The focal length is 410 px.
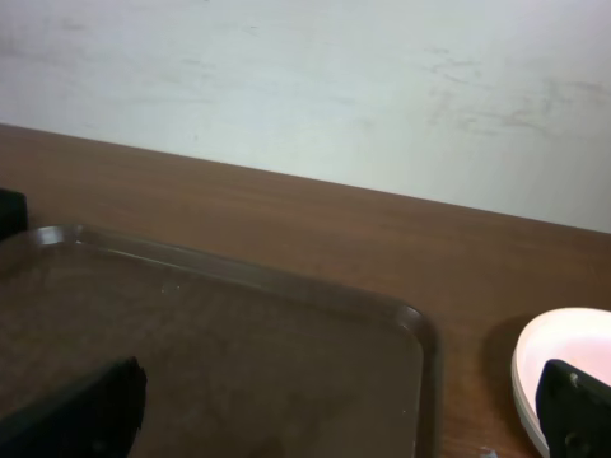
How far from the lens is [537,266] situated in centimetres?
47.1

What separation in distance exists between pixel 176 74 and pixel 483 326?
0.547 meters

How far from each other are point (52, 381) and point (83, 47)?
1.801 ft

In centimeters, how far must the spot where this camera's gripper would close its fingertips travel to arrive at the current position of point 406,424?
21.5

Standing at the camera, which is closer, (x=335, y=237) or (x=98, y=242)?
(x=98, y=242)

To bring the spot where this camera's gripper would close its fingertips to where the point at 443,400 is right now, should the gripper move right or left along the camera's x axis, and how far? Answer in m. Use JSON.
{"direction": "right", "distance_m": 0.094}

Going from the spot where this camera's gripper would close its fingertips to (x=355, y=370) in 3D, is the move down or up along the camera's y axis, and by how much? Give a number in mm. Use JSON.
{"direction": "down", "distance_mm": 74}

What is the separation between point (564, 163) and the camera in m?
0.543

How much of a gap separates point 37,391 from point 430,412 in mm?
261

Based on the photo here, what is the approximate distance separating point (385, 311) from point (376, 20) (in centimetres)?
38.1

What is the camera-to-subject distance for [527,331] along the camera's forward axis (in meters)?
0.319

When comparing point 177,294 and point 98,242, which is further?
point 98,242

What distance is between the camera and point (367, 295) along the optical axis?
14.64 inches

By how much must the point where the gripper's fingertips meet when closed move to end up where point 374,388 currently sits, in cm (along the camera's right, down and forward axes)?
(4.4, 8.3, 20.5)

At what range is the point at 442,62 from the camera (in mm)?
529

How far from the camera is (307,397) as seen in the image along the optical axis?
0.290 m

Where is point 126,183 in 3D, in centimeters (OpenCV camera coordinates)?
(-24.0, -6.1, 57.7)

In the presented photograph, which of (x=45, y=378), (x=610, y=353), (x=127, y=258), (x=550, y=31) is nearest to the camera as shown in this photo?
(x=45, y=378)

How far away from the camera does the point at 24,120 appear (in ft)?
2.427

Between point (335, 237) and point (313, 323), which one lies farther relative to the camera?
point (335, 237)

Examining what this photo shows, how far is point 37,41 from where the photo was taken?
66.6cm

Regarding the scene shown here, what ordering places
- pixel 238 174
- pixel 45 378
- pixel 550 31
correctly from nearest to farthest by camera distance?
pixel 45 378
pixel 550 31
pixel 238 174

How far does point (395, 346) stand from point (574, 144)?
16.02 inches

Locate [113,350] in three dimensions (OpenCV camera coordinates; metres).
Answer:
(-0.141, 0.090, 0.318)

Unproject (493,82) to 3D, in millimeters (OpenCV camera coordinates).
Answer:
(248, -193, 522)

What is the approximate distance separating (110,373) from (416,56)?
548 mm

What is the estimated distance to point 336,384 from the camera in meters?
0.301
